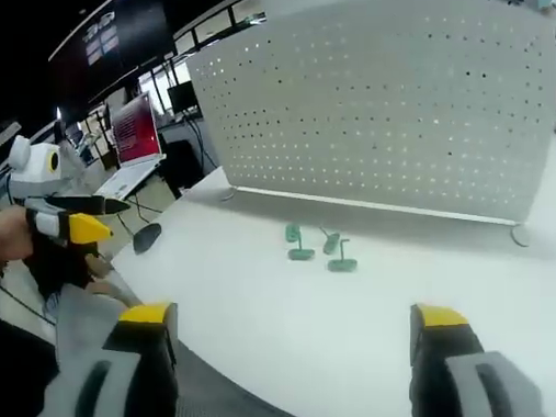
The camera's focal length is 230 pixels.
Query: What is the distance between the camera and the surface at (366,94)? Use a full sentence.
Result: The camera sees the surface at (366,94) at a depth of 0.30 metres.
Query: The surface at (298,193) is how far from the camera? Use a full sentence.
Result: The camera is separated from the surface at (298,193) by 0.52 metres.
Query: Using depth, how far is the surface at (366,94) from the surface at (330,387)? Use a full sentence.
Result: A string stretched from the surface at (366,94) to the surface at (330,387) would measure 0.40 metres.
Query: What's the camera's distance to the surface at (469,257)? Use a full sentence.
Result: Measured from the camera, the surface at (469,257) is 0.27 metres away.
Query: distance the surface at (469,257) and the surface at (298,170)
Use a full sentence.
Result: In the real scene, the surface at (469,257) and the surface at (298,170) are separated by 0.37 metres, point to point.
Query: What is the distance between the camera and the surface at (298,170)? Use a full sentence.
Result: Seen from the camera, the surface at (298,170) lies at a depth of 0.47 metres.
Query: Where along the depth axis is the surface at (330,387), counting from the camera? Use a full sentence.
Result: In this image, the depth of the surface at (330,387) is roughly 0.20 metres.
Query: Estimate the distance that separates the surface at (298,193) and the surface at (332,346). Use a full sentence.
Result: The direct distance between the surface at (298,193) and the surface at (332,346) works out to 0.34 metres.
